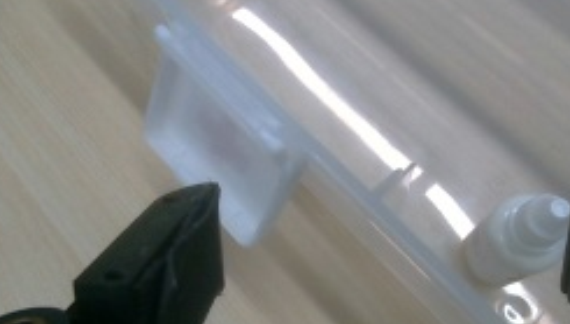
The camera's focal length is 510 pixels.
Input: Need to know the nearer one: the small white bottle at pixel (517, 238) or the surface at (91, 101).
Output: small white bottle at pixel (517, 238)
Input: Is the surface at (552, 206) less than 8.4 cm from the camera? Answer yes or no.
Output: No.
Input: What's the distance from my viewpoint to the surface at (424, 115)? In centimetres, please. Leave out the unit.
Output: 25.9
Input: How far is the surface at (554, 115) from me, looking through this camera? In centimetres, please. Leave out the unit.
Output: 25.0
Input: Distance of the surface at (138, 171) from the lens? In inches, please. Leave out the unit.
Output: 10.6
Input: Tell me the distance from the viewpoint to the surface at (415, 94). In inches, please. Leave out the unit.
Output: 10.4
